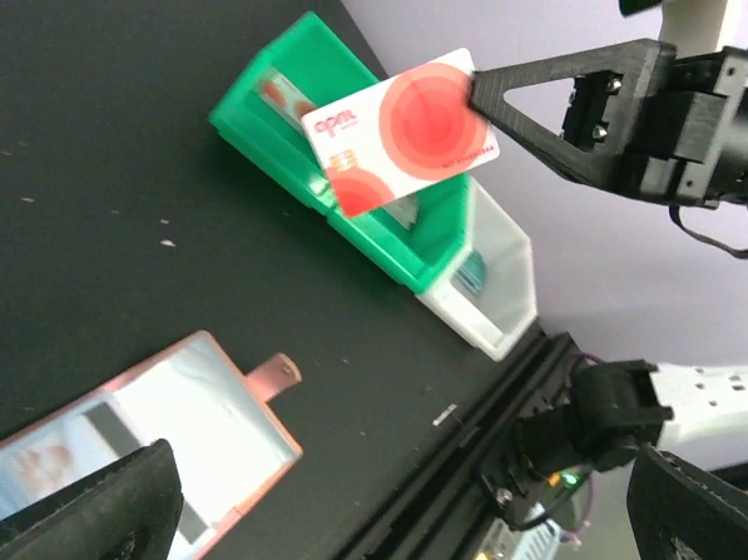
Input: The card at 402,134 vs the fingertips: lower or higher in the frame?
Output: In the frame, the card at 402,134 appears higher than the fingertips.
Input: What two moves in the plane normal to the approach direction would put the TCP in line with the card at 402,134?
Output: Relative to where the gripper currently aims, the card at 402,134 lies 3 mm left and 43 mm up.
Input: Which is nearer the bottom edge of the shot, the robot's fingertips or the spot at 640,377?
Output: The robot's fingertips are nearer the bottom of the shot than the spot at 640,377.
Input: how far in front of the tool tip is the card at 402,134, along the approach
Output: Ignoring sideways offset, the card at 402,134 is ahead of the fingertips along the gripper's axis by 176 mm.
